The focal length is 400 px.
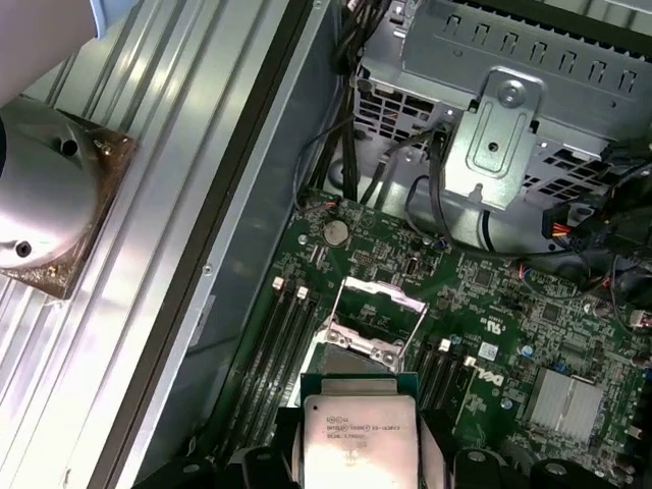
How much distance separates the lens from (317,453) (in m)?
0.144

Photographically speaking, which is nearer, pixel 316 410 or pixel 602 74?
pixel 316 410

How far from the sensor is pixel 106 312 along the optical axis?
1.179 feet

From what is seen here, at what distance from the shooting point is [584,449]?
302mm

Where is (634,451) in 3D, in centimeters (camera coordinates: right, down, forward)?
(23.2, 15.2, 30.0)

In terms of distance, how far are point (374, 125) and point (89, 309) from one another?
29.9 cm

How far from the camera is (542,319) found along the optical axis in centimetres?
31.5

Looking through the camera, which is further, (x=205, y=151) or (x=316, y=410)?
(x=205, y=151)

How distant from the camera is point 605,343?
0.310m

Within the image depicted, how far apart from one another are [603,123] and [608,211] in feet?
0.181

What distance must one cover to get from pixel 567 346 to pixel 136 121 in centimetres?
42.3

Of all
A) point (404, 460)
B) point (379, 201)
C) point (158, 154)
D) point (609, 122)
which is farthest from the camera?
point (158, 154)

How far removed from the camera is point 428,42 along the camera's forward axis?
0.846 feet

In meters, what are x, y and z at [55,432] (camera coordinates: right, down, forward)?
(-0.238, 0.161, 0.351)

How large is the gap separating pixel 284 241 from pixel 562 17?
24.6 centimetres

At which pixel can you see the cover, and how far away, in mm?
(374,306), 324 mm

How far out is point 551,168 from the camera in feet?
0.936

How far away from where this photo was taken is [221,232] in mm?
184
